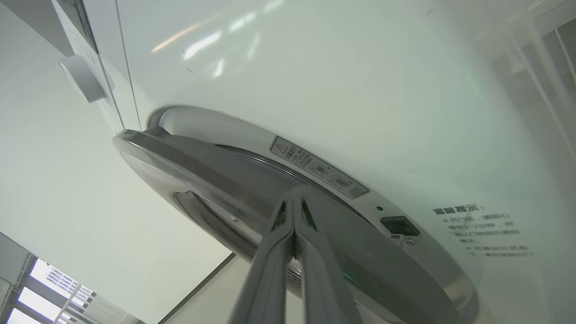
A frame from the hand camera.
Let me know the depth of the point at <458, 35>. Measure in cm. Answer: 6.1 centimetres.
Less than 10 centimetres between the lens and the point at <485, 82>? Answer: Yes.
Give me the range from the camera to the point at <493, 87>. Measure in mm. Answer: 65 millimetres.
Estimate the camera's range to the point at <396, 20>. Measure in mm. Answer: 67 millimetres.
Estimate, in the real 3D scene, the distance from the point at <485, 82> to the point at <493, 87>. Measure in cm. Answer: 0.3 centimetres.
